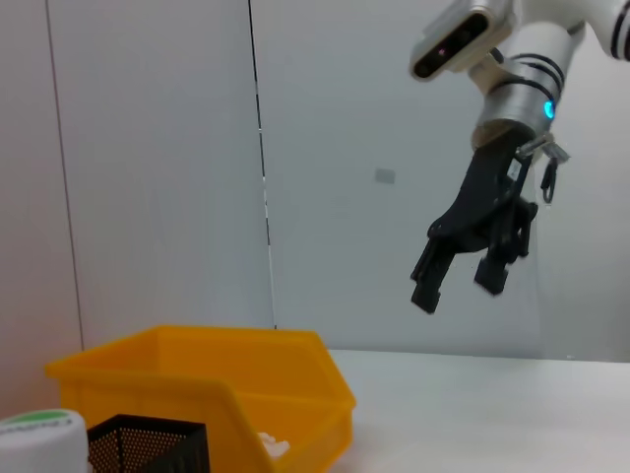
(1) How far away does the spot at pixel (524, 293) sit from the point where this was shot? Reply in plain English.
Solution: Estimated at 32.1 inches.
(2) What is the distance between the spot at pixel (389, 407) and the yellow bin near (216, 385), measured point to point? Reply in plain English.
Solution: I get 11.8 inches.
(3) Which one's further back, the spot at pixel (264, 452) or the spot at pixel (389, 407)? Reply in plain English.
Solution: The more distant is the spot at pixel (389, 407).
(4) For the spot at pixel (600, 127) and the yellow bin near (216, 385), which is farther from the camera? Reply in plain English.
Solution: It would be the spot at pixel (600, 127).
(5) 30 inches — is the spot at pixel (122, 386) closer than that to the camera?
Solution: Yes.
